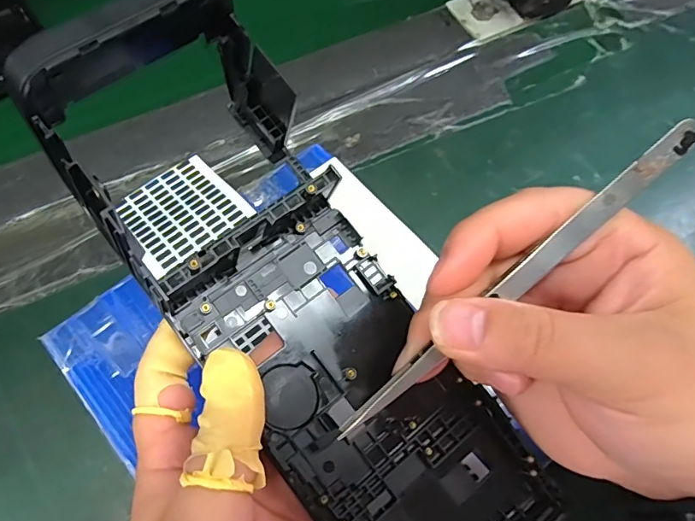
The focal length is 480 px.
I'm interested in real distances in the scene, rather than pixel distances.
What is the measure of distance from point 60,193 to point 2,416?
0.12 metres

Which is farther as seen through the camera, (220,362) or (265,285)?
(265,285)

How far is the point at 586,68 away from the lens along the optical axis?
1.229 ft

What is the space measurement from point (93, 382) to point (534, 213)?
0.654 feet

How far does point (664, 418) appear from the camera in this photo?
13.4cm

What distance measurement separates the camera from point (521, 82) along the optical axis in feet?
1.16

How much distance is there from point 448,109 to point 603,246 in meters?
0.20

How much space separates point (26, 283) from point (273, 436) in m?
0.17

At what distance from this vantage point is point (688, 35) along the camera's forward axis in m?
0.41

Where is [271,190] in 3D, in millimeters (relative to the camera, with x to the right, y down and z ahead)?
(-45, -39, 273)

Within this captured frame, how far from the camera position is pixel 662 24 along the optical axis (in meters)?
0.41

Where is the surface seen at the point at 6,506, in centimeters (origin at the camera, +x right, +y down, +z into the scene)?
(-15.6, 11.2, 18.6)

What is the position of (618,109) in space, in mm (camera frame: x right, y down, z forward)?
(175, -97, 365)

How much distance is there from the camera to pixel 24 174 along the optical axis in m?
0.26

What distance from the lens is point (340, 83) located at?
0.33m

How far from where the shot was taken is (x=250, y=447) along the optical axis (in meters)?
0.12

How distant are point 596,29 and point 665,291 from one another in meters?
0.31

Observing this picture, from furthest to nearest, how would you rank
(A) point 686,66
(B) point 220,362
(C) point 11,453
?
(A) point 686,66 → (C) point 11,453 → (B) point 220,362

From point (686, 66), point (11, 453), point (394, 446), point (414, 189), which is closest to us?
point (394, 446)

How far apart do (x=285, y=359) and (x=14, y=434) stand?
5.93 inches

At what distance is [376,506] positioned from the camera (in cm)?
15.5

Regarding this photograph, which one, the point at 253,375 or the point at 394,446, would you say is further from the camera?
the point at 394,446

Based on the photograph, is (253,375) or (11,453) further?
(11,453)
